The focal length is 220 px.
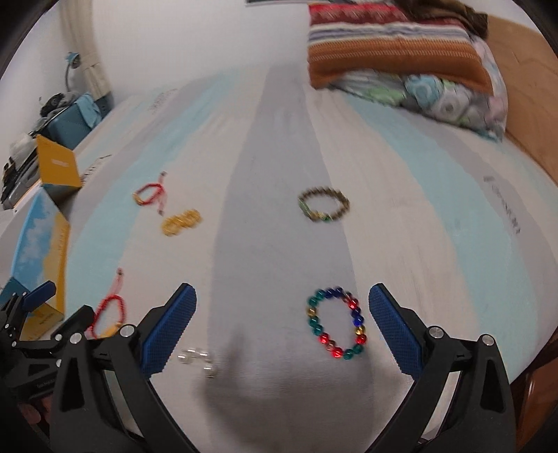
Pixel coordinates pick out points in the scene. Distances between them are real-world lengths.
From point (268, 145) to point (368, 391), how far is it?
0.404m

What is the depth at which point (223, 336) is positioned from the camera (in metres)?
0.174

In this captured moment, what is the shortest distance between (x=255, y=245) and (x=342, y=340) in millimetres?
136

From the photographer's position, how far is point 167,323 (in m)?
0.074

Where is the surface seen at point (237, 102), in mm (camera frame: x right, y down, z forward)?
(-157, -414, 616)

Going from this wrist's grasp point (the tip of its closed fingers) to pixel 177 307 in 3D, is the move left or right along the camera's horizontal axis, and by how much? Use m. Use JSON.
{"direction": "left", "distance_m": 0.050}

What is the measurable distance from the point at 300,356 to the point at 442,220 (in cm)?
25.1

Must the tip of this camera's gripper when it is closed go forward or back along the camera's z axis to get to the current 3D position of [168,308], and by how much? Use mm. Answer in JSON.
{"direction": "back", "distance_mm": 49}

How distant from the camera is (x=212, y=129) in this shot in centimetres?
48.0

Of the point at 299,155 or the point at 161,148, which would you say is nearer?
the point at 299,155

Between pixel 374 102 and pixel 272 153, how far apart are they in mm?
498

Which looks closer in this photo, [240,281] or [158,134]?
[240,281]

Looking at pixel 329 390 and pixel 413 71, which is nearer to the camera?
pixel 329 390

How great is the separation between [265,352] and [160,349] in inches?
4.82

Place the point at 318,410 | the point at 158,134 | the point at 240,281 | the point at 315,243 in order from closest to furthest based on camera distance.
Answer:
the point at 318,410, the point at 240,281, the point at 315,243, the point at 158,134

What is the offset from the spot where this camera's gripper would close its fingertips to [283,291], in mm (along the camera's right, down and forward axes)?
(-2, 26, 73)

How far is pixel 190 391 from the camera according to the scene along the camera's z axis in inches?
5.40

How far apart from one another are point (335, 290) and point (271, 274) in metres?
0.067

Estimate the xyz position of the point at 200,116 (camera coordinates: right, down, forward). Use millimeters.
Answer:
(-261, -340, 564)

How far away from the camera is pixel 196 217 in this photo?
265mm

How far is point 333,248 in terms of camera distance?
0.753 ft

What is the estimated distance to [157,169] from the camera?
371 mm

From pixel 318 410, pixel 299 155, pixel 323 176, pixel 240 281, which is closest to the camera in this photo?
pixel 318 410

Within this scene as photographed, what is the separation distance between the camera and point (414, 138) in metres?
0.403

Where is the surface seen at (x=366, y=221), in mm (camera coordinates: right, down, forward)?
(100, -7, 251)

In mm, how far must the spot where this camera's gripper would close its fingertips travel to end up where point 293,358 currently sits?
83

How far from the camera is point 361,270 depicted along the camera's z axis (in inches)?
8.24
